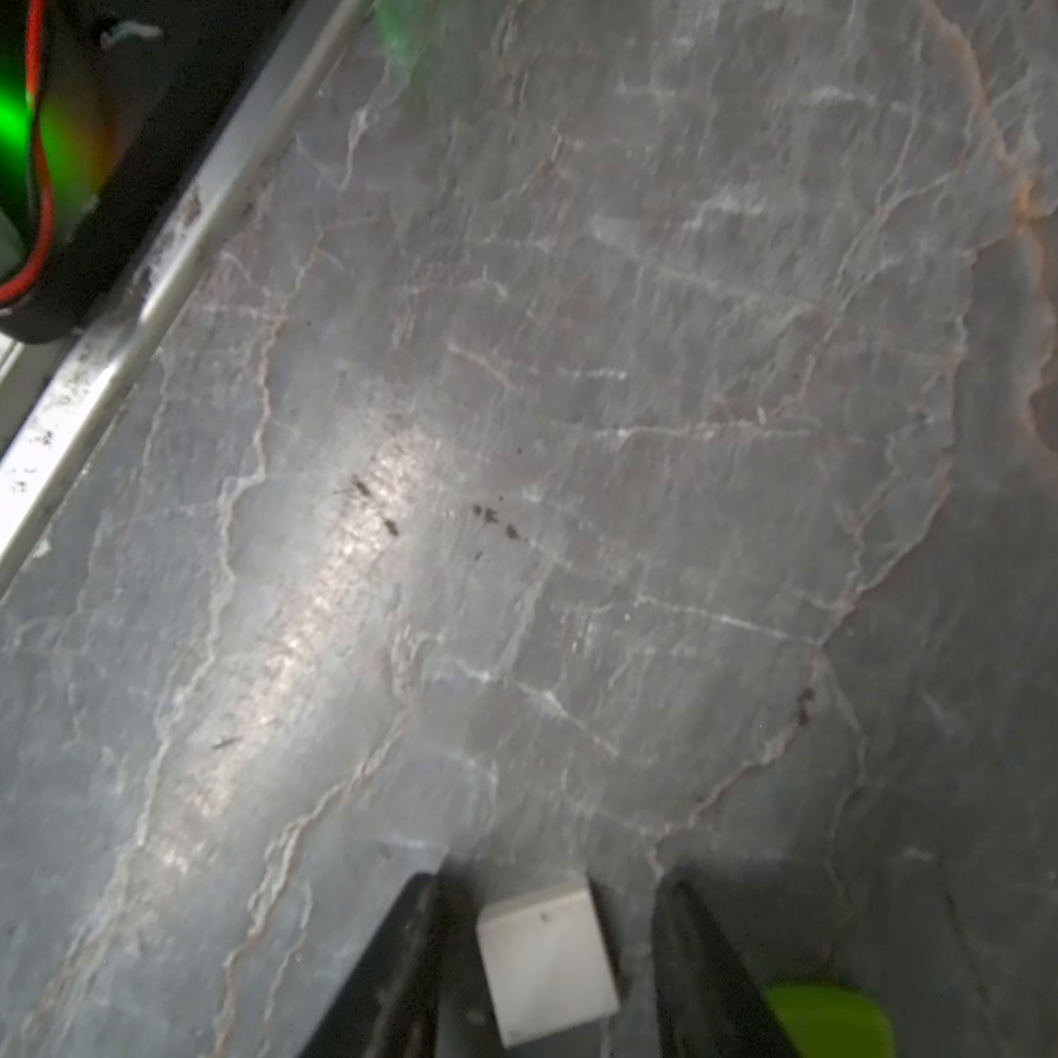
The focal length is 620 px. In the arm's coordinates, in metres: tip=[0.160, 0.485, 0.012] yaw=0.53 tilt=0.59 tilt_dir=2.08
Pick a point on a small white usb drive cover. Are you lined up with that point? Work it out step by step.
Small white usb drive cover: pixel (544, 956)
Where the gripper would land: (558, 906)
Gap right in the image ≈ -0.002 m
Gap up in the image ≈ -0.006 m
Image right, in the arm's axes = (cos(yaw), sin(yaw)) = (cos(0.53), sin(0.53)) = (0.863, 0.506)
Image up, in the arm's axes = (-sin(yaw), cos(yaw)) = (-0.506, 0.863)
Move = gap right × image right + gap up × image up = -0.002 × (0.863, 0.506) + (-0.006) × (-0.506, 0.863) = (0.001, -0.006) m
New position = tip + move = (0.160, 0.485) + (0.001, -0.006) = (0.161, 0.479) m
Distance to move = √(0.001² + (-0.006)²) = 0.006 m
Lined up (within 0.02 m)? 0.006 < 0.02, so yes
